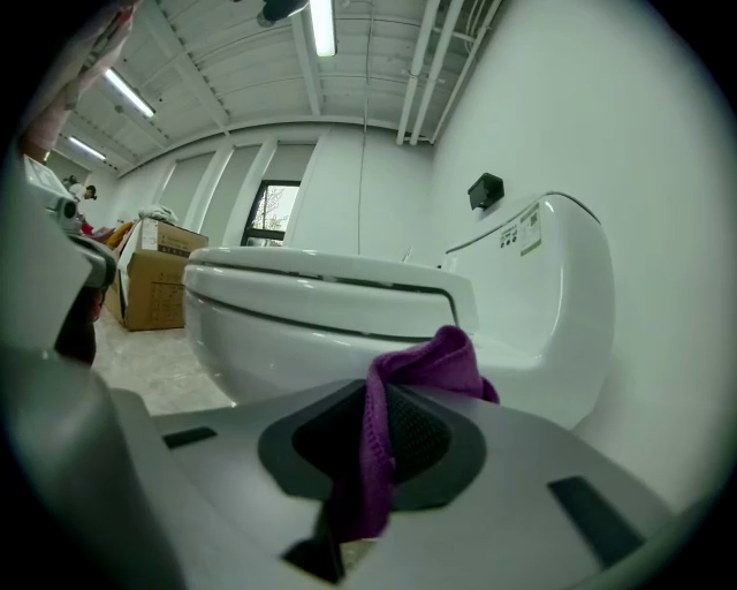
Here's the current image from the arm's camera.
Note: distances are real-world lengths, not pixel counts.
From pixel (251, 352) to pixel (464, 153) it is 1.65 meters.
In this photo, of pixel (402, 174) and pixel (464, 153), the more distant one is pixel (402, 174).
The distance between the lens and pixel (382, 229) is 1.79 meters.
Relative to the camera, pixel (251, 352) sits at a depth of 0.13 meters.
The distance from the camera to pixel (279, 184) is 2.02 meters.
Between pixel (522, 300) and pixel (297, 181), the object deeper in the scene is pixel (297, 181).
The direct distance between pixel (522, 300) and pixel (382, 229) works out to 1.74 meters.
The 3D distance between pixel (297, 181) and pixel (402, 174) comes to 1.37 meters.
